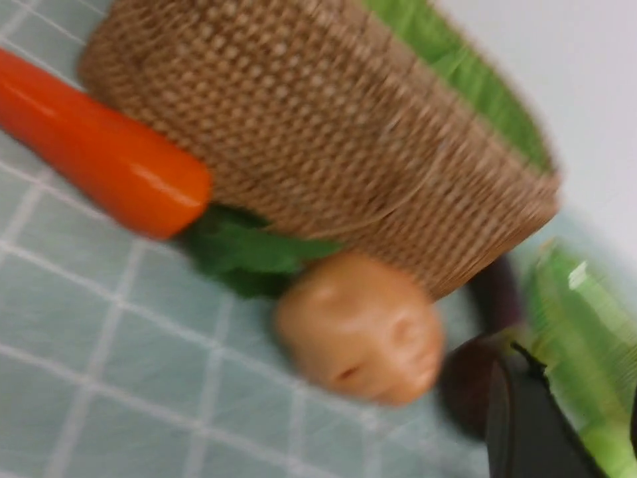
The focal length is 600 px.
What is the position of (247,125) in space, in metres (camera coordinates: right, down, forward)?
(-0.032, -0.052, 0.279)

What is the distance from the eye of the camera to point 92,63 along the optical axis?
32.8 centimetres

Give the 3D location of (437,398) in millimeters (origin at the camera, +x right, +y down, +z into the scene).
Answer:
(77, 103, 385)

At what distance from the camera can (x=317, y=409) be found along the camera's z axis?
307mm

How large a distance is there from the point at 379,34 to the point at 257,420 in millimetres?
181

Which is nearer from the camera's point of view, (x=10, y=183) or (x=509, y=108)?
(x=10, y=183)

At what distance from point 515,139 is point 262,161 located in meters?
0.211

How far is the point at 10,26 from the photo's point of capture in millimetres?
326

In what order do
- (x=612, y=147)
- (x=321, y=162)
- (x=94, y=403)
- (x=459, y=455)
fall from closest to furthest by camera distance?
(x=94, y=403) → (x=321, y=162) → (x=459, y=455) → (x=612, y=147)

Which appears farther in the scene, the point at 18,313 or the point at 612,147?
the point at 612,147

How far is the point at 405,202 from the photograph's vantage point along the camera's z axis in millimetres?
297

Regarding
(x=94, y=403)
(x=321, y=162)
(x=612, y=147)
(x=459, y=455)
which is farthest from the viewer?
(x=612, y=147)

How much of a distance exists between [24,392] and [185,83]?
0.486 ft

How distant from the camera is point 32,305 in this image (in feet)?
0.756

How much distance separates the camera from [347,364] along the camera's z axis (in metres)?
0.265

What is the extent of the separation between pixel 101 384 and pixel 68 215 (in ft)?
0.269

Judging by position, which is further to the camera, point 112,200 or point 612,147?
point 612,147

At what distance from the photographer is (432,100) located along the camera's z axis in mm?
276

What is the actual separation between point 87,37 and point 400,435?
298 mm

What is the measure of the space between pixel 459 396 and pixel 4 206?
26.3 centimetres

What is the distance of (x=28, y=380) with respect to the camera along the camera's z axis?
0.211 metres

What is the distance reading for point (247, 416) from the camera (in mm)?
271

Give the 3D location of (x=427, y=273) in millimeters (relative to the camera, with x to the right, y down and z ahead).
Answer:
(60, 19, 325)
